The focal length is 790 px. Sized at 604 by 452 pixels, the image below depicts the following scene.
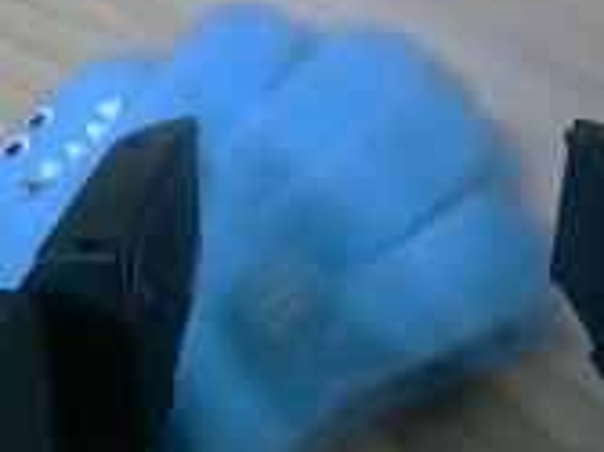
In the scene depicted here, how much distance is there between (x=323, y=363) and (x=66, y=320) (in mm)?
50

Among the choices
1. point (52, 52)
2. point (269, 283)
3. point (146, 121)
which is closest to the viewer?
point (269, 283)

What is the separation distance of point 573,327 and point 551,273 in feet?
0.075

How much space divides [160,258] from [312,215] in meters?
0.037

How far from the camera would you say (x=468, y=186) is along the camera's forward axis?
106 mm

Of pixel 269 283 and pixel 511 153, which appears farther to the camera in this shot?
pixel 511 153

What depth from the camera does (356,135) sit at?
0.122 meters

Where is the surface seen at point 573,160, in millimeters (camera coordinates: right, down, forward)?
(33, -8, 94)

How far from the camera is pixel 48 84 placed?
0.159 m

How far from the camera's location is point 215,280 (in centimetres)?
10.1

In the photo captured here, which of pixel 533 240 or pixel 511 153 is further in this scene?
pixel 511 153

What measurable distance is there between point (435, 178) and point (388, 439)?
4.3 centimetres

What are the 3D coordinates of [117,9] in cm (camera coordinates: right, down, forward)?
(-3.9, -4.6, 16.3)

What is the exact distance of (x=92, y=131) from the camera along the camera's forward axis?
130 mm

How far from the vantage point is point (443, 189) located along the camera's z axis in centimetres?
11.0

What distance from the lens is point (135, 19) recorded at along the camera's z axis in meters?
0.161

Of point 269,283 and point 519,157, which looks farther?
point 519,157

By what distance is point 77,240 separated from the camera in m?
0.073

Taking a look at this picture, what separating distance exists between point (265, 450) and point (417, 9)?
0.093 metres

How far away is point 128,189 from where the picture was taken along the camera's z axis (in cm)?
8.2

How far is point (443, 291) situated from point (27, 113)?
0.305ft

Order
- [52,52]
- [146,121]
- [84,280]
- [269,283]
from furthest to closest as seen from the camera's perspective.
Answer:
1. [52,52]
2. [146,121]
3. [269,283]
4. [84,280]

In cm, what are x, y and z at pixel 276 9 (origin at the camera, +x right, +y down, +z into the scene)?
(-0.5, -4.4, 15.6)
